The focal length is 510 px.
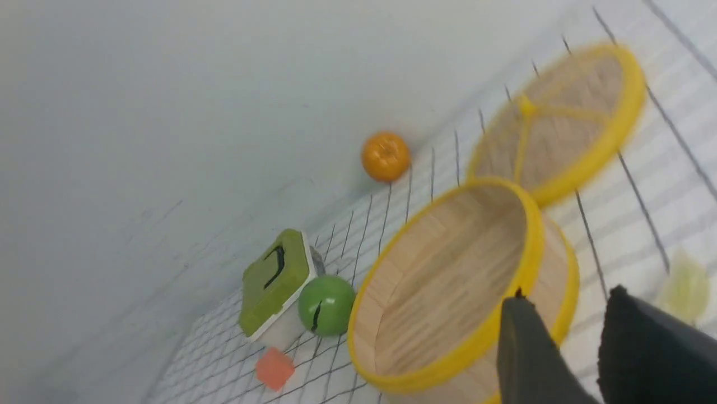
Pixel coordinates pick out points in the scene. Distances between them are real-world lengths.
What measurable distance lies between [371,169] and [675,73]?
1.462ft

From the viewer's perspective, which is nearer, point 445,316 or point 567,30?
point 445,316

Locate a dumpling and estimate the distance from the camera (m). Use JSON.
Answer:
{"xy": [683, 289], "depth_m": 0.345}

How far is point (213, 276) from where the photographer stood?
1.103 meters

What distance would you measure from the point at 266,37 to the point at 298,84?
0.273 feet

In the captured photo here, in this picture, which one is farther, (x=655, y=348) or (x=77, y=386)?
(x=77, y=386)

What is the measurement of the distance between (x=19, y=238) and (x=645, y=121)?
115.9 cm

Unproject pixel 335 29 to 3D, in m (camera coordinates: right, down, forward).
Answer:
(-0.048, -0.265, 0.741)

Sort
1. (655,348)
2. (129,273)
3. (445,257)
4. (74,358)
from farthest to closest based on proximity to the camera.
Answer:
(74,358)
(129,273)
(445,257)
(655,348)

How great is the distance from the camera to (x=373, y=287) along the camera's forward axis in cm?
56.9

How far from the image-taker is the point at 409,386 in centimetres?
41.6

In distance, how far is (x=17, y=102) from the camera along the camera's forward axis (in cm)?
86.1

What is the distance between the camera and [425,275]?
55.8cm

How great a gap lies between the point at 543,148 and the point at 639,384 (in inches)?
18.84

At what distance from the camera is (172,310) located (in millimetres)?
1183

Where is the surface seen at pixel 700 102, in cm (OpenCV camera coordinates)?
(29.3, -9.6, 45.1)

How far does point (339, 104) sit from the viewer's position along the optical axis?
2.677 feet

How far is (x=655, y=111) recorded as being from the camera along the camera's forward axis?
1.600ft
